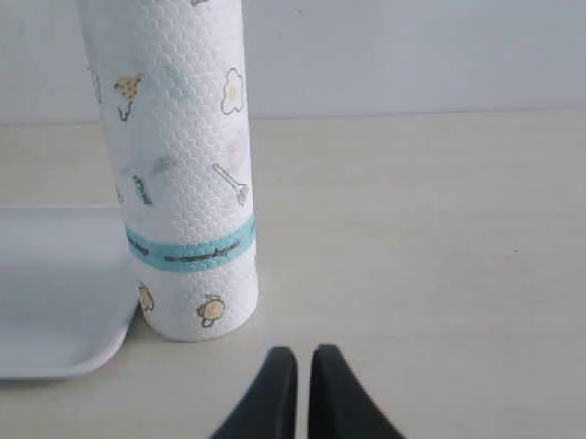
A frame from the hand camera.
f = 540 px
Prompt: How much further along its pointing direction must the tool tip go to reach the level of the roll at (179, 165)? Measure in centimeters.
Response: 19.1 centimeters

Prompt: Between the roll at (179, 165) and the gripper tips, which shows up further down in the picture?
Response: the gripper tips

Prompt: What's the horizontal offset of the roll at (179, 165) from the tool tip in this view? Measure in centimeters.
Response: left by 6.8 centimeters

